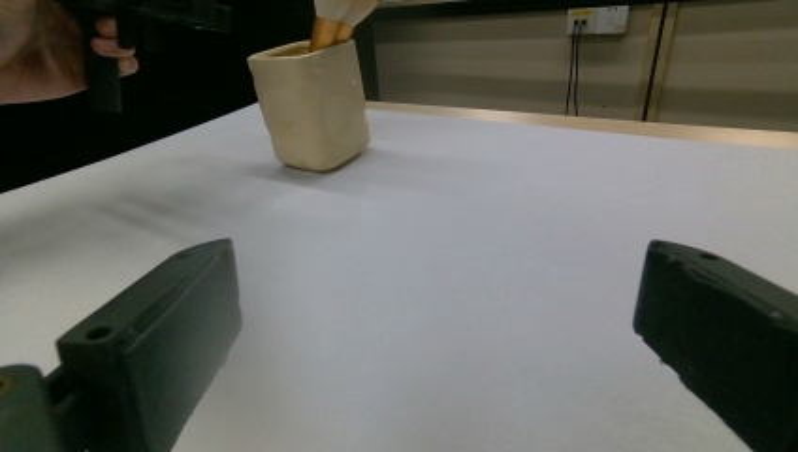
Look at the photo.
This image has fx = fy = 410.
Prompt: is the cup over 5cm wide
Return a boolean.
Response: True

